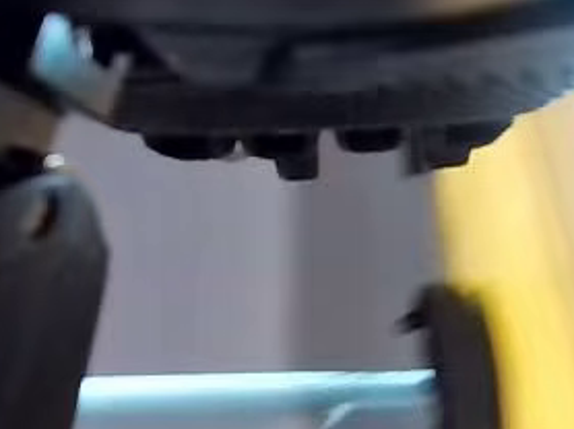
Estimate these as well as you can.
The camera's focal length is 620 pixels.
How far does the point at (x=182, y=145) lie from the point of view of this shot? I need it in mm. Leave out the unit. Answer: 102
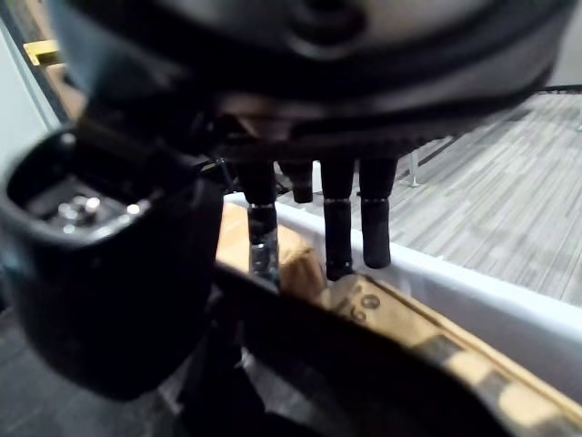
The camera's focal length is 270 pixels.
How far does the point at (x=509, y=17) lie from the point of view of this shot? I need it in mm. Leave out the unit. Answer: 44
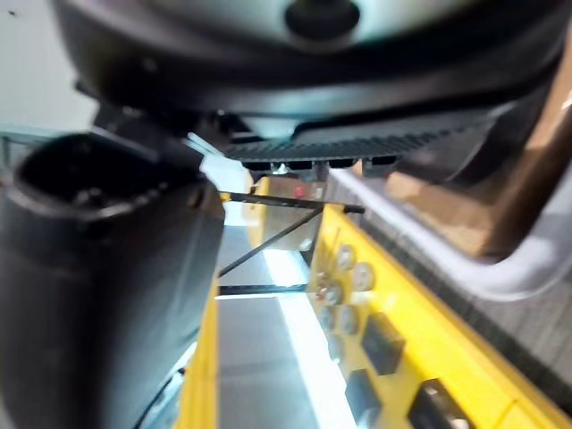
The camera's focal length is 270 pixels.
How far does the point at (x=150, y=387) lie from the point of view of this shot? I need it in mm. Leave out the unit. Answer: 80
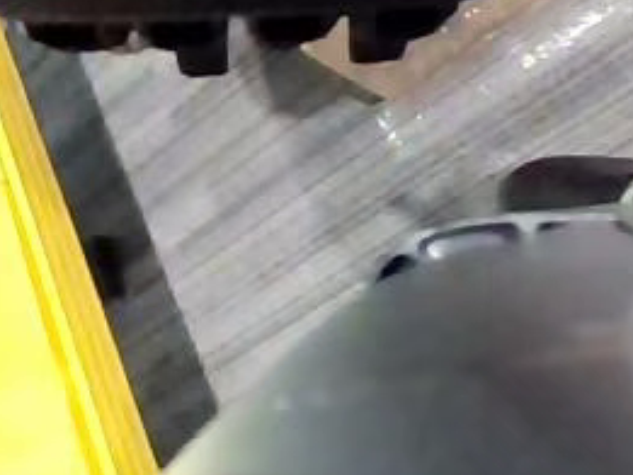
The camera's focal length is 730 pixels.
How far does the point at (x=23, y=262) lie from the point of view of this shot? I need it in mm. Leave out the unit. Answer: 561
